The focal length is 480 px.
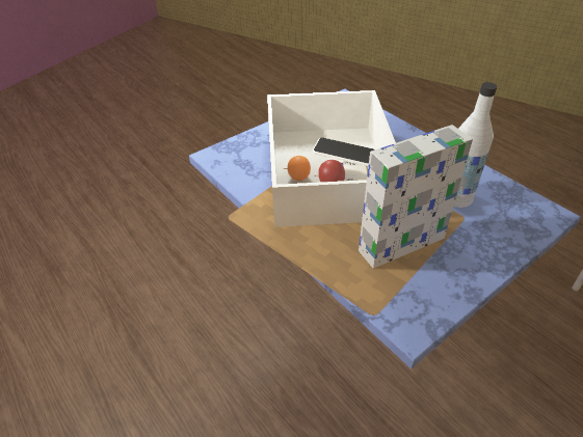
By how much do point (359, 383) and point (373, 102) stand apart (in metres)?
1.061

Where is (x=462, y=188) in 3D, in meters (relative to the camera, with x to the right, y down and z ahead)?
(0.399, -0.070, 1.104)

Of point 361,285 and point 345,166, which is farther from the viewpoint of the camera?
point 345,166

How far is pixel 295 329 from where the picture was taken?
1973mm

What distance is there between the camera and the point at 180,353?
6.237 feet

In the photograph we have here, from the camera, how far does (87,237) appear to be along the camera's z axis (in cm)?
237.7

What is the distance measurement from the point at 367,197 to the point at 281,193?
201 millimetres

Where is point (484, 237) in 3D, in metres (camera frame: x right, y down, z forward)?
(0.435, 0.042, 1.071)

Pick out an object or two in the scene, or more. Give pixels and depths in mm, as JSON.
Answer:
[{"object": "phone", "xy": [343, 151], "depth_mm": 1169}, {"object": "bottle", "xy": [479, 146], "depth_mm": 1022}, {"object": "box", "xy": [412, 193], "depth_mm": 903}]

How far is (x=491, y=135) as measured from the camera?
101.9 cm

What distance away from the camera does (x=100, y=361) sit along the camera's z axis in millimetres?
1880

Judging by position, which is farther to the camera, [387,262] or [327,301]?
[327,301]

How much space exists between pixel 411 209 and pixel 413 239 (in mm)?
99

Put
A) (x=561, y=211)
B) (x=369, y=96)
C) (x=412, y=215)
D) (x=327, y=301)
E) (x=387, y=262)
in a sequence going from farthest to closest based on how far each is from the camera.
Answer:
(x=327, y=301) > (x=369, y=96) > (x=561, y=211) > (x=387, y=262) > (x=412, y=215)

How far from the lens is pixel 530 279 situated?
2143 mm

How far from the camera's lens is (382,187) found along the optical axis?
86.3 centimetres

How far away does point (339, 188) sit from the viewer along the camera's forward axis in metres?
1.034

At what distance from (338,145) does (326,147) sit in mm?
31
